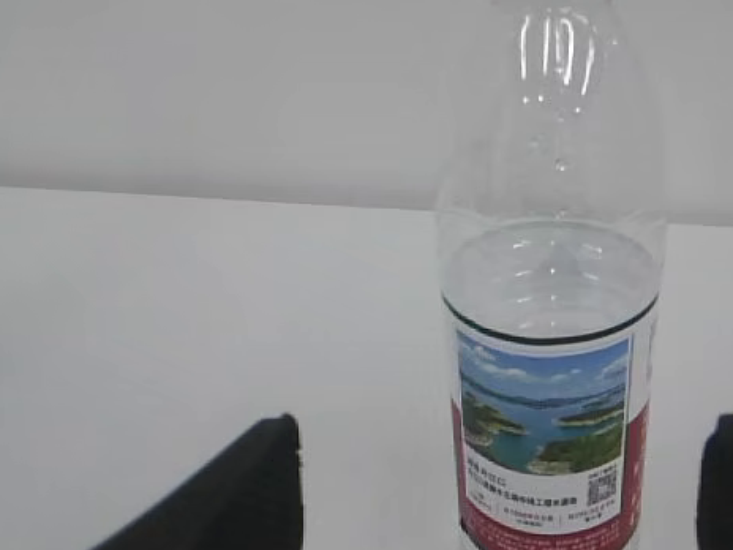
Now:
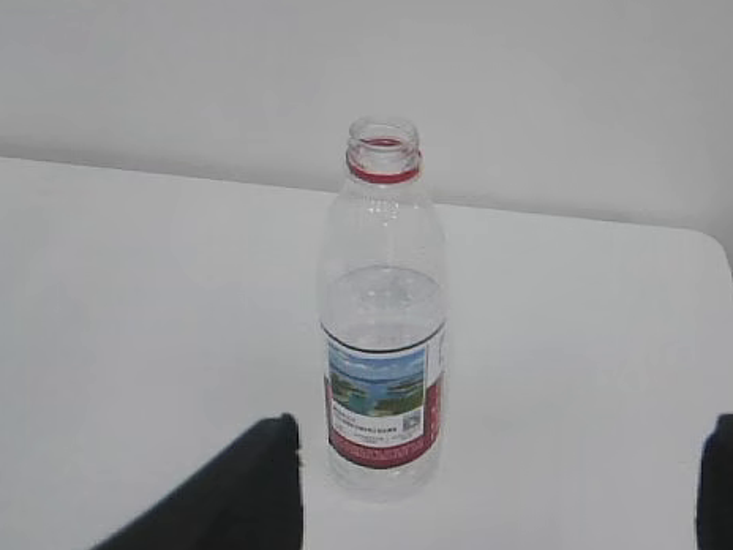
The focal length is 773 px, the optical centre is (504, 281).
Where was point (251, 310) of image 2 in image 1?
[357, 352]
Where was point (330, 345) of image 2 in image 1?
[462, 336]
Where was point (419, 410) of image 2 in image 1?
[615, 465]
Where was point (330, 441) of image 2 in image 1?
[464, 524]
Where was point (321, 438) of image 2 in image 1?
[450, 524]
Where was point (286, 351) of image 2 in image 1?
[401, 403]
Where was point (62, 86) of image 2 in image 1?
[154, 110]
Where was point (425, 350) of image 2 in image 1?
[629, 342]
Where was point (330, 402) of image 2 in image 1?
[463, 449]
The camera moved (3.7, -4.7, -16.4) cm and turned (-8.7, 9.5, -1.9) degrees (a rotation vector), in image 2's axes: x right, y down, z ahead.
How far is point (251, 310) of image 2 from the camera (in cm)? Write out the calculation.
Same point in image 1: (357, 352)
Lens distortion: small
With the camera's turn undone = (357, 352) rotated by (8.7, -9.5, 1.9) degrees = (218, 227)
Disparity in y = 227 - 310 = -83 px
Pixels from centre = 227 - 281 = -54 px
Depth = (focal length * move down - pixels from centre * move ahead) / disparity = (773 * (-4.7) - (-54) * (-16.4)) / (-83) = (-3633.1 - 885.6) / (-83) = -4518.7 / (-83) = 54.4 cm
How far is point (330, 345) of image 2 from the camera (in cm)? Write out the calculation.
Same point in image 1: (462, 336)
Lens distortion: small
With the camera's turn undone = (462, 336) rotated by (8.7, -9.5, 1.9) degrees = (331, 214)
Disparity in y = 214 - 345 = -131 px
Pixels from centre = 214 - 281 = -67 px
Depth = (focal length * move down - pixels from centre * move ahead) / disparity = (773 * (-4.7) - (-67) * (-16.4)) / (-131) = (-3633.1 - 1098.8) / (-131) = -4731.9 / (-131) = 36.1 cm
